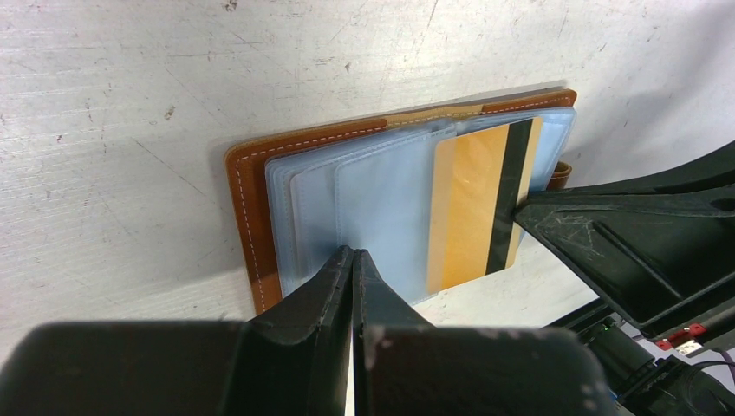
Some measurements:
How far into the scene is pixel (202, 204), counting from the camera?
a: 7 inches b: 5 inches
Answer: b
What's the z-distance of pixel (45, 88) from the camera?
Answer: 3 inches
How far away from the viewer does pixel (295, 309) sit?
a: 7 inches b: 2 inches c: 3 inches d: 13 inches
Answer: c
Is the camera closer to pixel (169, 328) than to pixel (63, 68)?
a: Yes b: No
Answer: a
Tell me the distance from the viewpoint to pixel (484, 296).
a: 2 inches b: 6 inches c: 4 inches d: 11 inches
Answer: d
